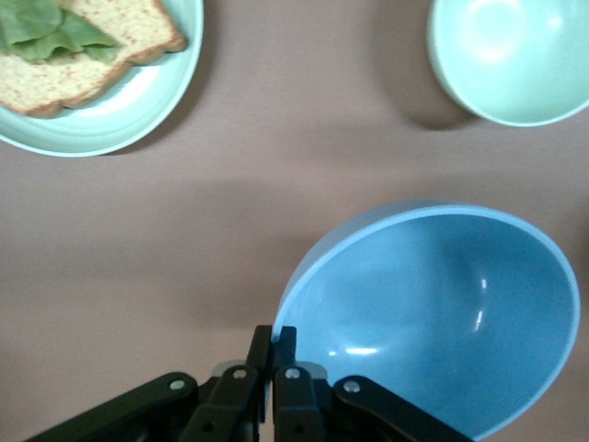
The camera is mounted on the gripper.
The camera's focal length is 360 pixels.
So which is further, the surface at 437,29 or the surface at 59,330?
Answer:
The surface at 59,330.
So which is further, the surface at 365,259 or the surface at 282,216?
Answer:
The surface at 282,216.
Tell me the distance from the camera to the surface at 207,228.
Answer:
30.4 cm.
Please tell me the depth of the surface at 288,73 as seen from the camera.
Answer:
27.3 cm.
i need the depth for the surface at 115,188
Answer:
29.2 cm.
